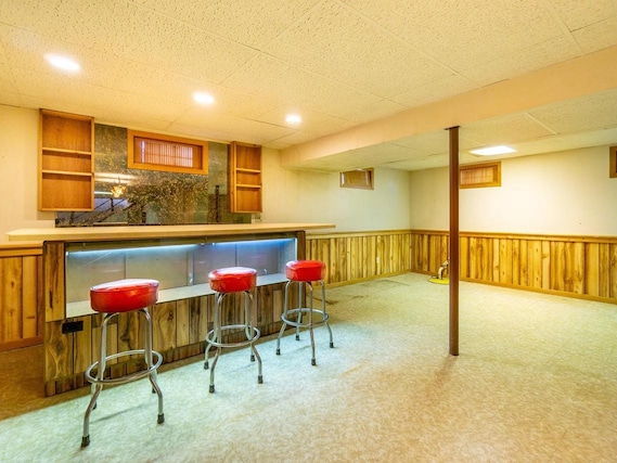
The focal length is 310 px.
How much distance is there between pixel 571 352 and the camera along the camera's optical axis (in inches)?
109

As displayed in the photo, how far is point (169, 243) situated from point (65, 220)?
5.27 ft

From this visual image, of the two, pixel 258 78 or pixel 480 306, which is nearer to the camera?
pixel 258 78

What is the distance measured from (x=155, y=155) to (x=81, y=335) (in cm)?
241

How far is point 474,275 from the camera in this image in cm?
582

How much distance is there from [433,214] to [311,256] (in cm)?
304

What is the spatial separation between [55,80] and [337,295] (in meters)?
4.13

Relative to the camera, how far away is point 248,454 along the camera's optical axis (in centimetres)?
167

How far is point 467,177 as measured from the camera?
19.5 ft

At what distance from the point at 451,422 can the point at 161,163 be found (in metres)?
4.04

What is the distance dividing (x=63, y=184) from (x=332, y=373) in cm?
338

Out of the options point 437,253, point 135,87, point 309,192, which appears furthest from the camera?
point 437,253

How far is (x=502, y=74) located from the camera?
7.80 feet

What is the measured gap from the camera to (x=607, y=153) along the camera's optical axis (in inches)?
168

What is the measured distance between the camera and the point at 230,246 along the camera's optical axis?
3.30 meters

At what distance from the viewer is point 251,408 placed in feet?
6.84

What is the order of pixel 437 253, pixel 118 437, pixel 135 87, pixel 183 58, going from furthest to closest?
pixel 437 253 > pixel 135 87 > pixel 183 58 > pixel 118 437

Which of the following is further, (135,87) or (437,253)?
(437,253)

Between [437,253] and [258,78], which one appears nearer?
[258,78]

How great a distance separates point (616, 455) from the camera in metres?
1.57

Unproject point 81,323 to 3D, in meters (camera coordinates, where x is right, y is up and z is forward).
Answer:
(-1.63, -0.66, 2.32)

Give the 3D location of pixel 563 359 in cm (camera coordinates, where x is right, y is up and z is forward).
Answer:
(225, -112, 266)

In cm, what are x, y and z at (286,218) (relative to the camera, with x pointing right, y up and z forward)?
(-34, 22, 512)
